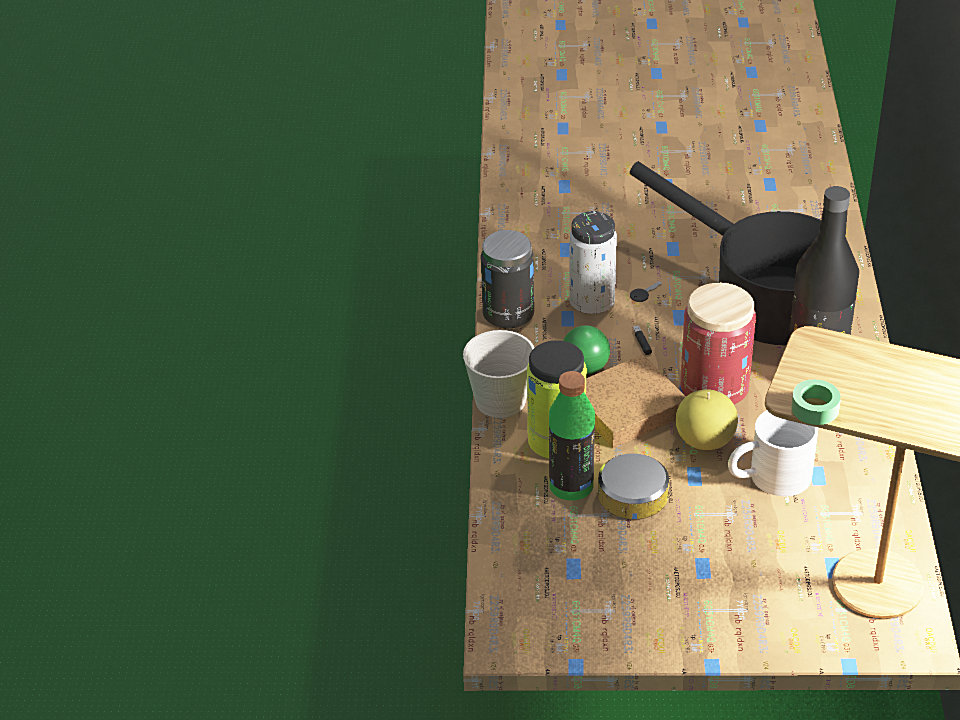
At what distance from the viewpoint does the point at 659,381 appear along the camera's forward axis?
2.352 meters

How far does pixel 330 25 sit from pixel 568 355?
263.8 cm

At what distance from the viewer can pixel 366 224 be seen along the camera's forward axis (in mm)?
4047

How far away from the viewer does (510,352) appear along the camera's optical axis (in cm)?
236.4

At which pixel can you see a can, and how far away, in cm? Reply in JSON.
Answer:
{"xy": [633, 486], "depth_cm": 220.2}

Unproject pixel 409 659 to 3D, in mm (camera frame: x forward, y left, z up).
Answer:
(3132, 119, -507)

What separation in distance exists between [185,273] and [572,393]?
195.7 centimetres

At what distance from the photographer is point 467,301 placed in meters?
3.840

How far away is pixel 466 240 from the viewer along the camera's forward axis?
3.995 meters

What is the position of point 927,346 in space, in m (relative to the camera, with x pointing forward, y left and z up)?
(3.123, -0.756, 0.023)

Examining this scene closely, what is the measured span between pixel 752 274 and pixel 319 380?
4.366 ft

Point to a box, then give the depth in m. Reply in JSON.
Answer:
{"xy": [632, 400], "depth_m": 2.327}

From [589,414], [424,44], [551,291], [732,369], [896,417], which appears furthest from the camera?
[424,44]

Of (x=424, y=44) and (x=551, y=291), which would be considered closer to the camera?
(x=551, y=291)

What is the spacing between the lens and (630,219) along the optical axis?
2.652 m

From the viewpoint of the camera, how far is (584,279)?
8.046 ft

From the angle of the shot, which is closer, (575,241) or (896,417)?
(896,417)

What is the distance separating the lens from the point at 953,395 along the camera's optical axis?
1.923 m

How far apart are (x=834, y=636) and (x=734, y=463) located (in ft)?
0.822
